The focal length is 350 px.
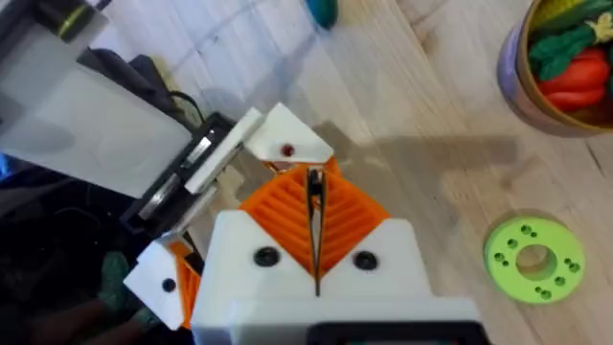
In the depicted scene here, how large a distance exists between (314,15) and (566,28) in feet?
0.767

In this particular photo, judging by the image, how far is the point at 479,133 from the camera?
0.375 m

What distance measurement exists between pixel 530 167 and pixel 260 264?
1.131 ft

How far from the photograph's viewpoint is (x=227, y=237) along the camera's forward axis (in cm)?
14.5

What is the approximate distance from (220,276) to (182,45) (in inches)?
15.35

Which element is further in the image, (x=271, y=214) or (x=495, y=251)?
(x=495, y=251)

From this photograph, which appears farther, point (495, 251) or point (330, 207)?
point (495, 251)

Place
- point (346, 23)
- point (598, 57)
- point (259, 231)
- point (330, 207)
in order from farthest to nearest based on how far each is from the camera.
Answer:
point (346, 23) → point (598, 57) → point (330, 207) → point (259, 231)

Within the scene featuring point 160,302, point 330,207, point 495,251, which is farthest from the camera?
point 495,251

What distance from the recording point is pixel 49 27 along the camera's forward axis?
0.150 metres

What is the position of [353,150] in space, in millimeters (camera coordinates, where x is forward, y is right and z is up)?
(403, 50, 19)

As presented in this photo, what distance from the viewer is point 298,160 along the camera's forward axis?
246 millimetres

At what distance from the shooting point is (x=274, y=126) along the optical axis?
24.6 centimetres

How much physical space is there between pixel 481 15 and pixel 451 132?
125 mm

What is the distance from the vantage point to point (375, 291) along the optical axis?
12.1 centimetres

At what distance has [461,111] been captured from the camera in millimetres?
377

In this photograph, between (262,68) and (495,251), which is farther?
(262,68)

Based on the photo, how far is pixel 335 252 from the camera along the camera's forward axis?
0.486 ft

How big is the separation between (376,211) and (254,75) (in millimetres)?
303

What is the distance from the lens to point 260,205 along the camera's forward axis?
16.6 cm

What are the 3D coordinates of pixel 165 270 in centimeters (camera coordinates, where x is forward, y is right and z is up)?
(25.5, -10.6, -7.5)

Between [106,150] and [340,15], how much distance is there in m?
0.297

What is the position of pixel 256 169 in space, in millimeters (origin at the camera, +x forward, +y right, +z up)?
(430, -67, -2)
